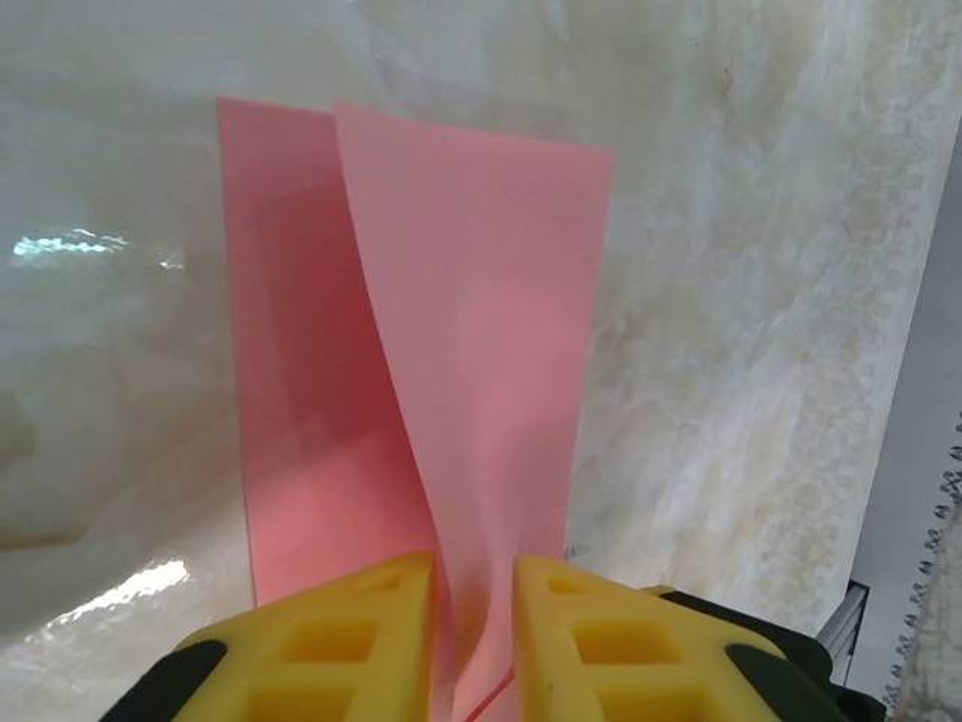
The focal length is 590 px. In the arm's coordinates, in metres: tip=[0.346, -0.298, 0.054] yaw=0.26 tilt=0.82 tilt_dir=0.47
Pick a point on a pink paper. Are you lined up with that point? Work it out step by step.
Pink paper: at (478, 226)
Where the gripper would land if lowered vertically: (344, 500)
Error right in the image ≈ 0.037 m
Error up in the image ≈ 0.051 m
Image right, in the arm's axes = (cos(yaw), sin(yaw)) = (cos(0.26), sin(0.26)) = (0.966, 0.257)
Image up, in the arm's axes = (-sin(yaw), cos(yaw)) = (-0.257, 0.966)
Move = error right × image right + error up × image up = 0.037 × (0.966, 0.257) + 0.051 × (-0.257, 0.966) = (0.023, 0.059) m
Goal = tip + move = (0.346, -0.298) + (0.023, 0.059) = (0.369, -0.239) m
Length of the move = √(0.023² + 0.059²) = 0.063 m
Lined up (within 0.02 m)? 0.063 ≥ 0.02, so no
